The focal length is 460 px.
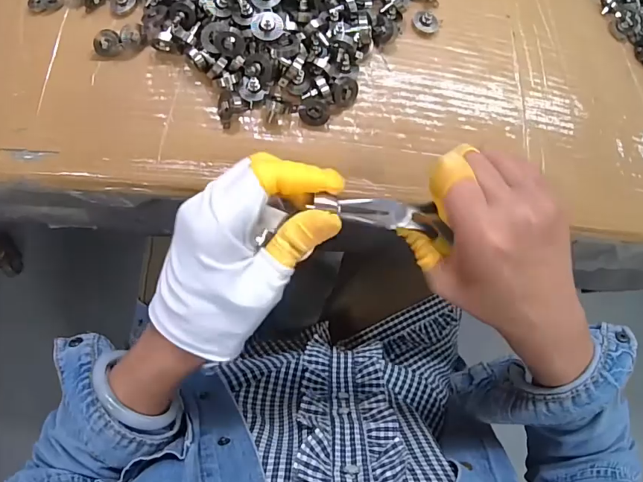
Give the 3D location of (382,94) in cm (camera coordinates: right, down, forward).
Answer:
(4.6, -10.7, 32.3)

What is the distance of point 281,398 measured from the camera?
392 millimetres

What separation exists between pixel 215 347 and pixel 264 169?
10.4 centimetres

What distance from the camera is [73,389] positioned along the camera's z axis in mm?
294

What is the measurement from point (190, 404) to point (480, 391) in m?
0.241

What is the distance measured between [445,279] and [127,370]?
0.210 metres

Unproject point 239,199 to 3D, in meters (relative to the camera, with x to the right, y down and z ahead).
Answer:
(-0.041, -0.021, 0.229)

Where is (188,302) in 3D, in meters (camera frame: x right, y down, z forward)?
(-0.071, 0.034, 0.239)

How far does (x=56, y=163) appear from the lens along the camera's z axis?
0.959 feet

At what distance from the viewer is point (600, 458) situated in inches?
11.39

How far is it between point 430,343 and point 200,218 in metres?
0.352

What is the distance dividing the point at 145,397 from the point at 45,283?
0.834 m

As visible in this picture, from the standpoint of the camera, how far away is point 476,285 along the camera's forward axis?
243 mm

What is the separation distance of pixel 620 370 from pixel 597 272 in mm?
143

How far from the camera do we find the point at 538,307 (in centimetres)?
23.9

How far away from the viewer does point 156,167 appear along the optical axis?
0.303 metres

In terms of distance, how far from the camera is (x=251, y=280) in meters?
0.243

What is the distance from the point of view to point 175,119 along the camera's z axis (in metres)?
0.306
